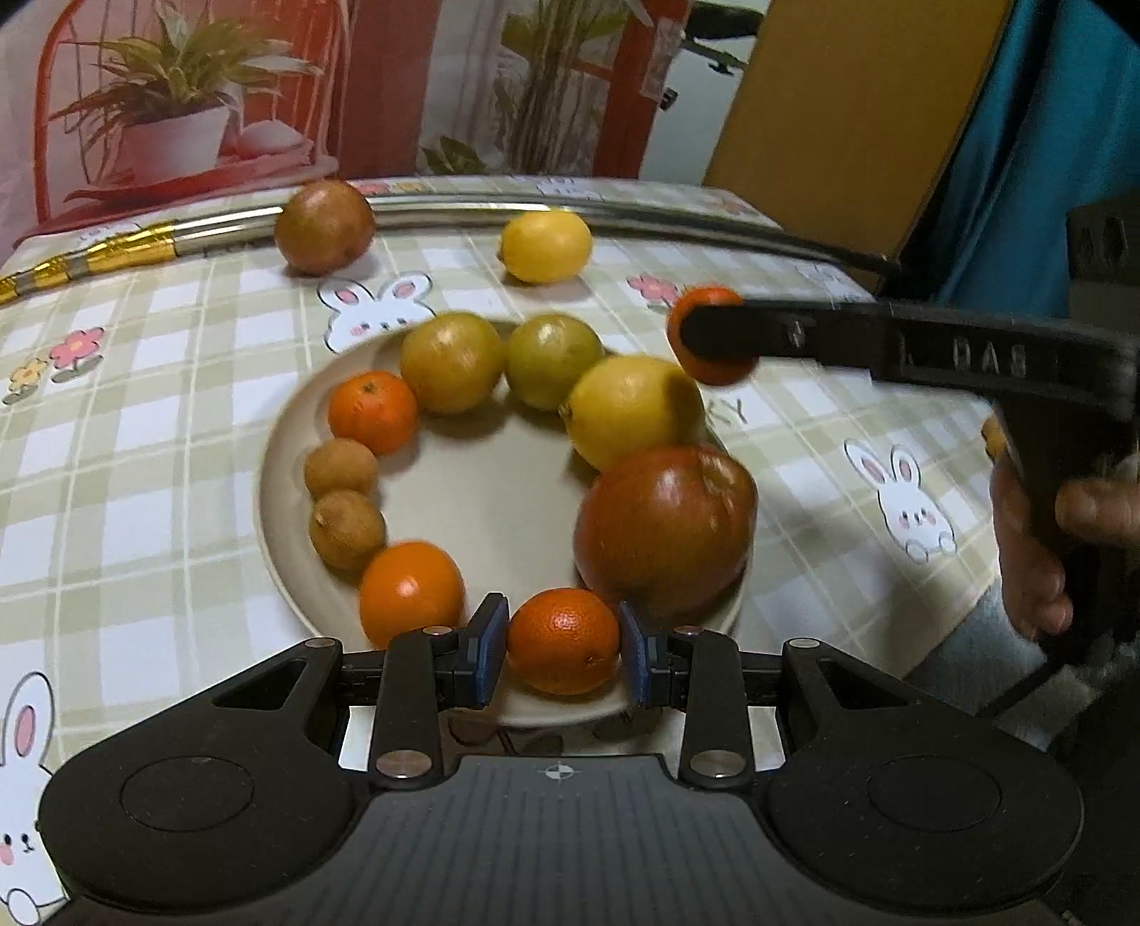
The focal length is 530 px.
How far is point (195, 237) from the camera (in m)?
0.291
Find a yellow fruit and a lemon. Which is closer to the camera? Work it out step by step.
Yellow fruit: at (552, 348), depth ≈ 23.0 cm
Lemon: at (540, 246), depth ≈ 31.8 cm
Compare the depths: 23.0 < 31.8
Closer to the camera: yellow fruit
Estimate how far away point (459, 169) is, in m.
0.667
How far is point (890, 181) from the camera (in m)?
0.552
